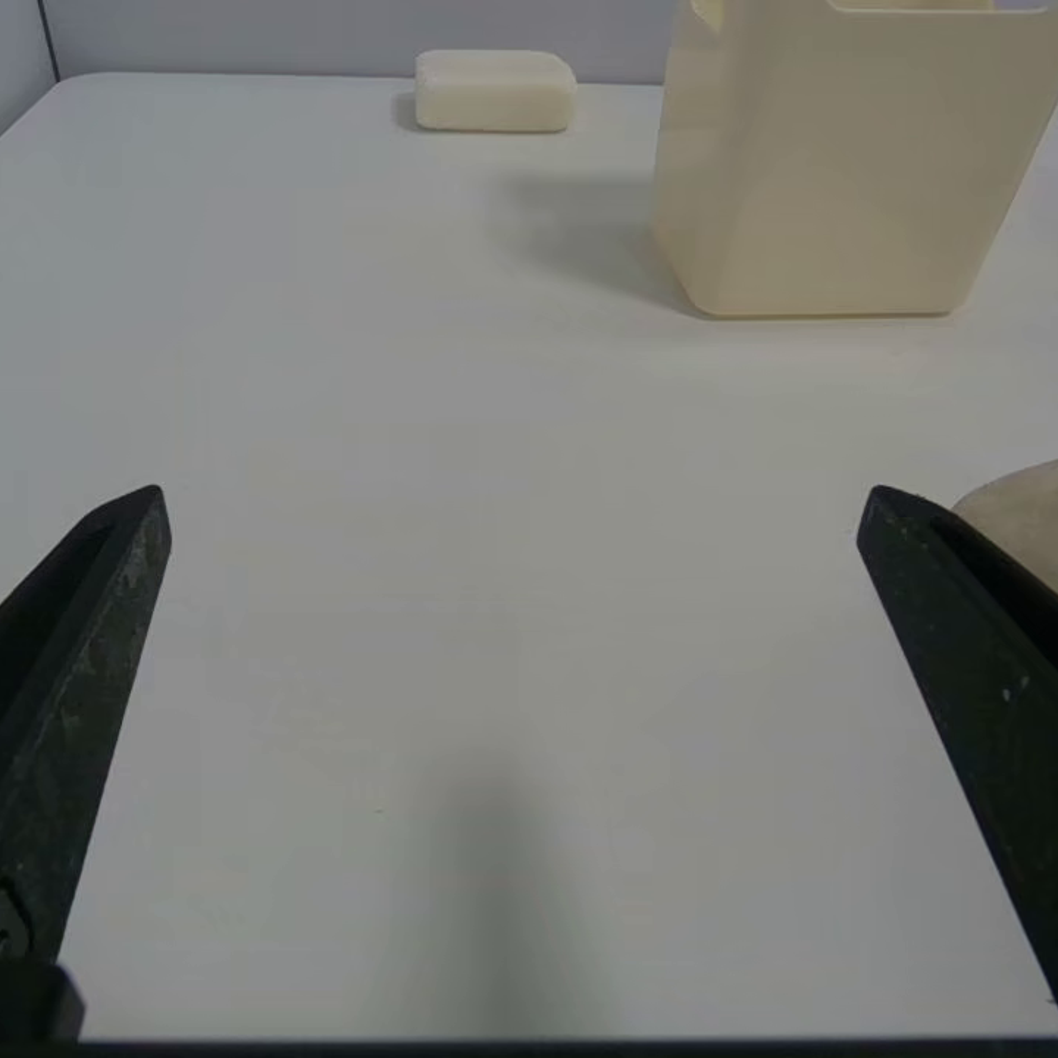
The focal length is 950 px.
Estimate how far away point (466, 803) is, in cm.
21.4
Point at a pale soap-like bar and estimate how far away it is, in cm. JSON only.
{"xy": [495, 91], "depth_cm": 49.6}
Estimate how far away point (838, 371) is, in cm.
34.3
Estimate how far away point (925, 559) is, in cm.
10.5
